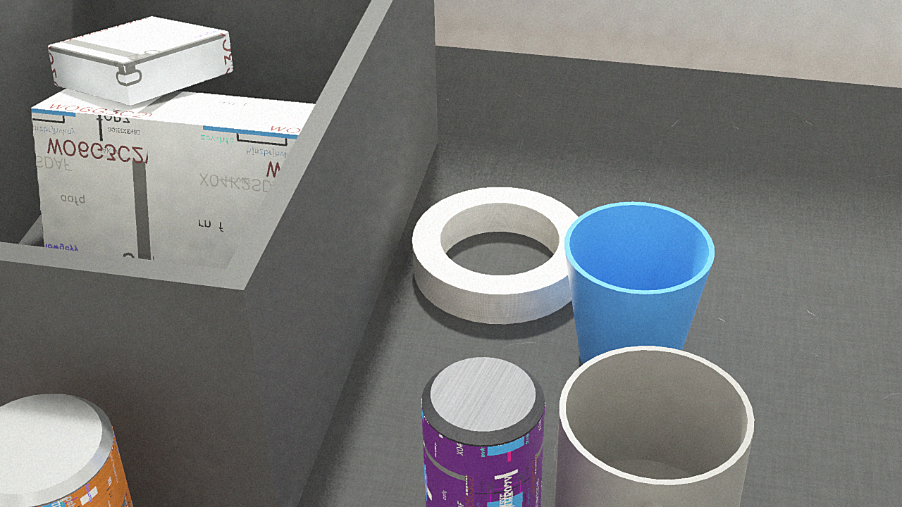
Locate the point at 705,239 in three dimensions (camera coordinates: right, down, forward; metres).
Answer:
(0.142, -0.008, 0.711)

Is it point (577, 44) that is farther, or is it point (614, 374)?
point (577, 44)

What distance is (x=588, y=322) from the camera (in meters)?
0.71

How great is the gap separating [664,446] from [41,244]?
0.43 metres

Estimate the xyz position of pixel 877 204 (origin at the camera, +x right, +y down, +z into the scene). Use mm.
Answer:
(292, -33, 871)

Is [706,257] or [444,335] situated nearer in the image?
[706,257]

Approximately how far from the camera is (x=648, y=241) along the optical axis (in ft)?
2.45

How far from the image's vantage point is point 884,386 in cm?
73.3

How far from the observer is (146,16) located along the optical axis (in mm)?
912

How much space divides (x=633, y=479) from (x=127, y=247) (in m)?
0.38

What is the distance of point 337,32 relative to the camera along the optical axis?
888 millimetres

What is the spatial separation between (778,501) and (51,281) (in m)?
0.38

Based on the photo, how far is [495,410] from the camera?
1.761 ft

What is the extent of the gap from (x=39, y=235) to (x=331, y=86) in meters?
0.29

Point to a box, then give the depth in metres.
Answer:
[158, 172], 0.776 metres

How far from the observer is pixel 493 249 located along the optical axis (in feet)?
2.75

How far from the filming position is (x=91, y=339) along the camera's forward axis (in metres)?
0.58

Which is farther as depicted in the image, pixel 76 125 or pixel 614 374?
pixel 76 125
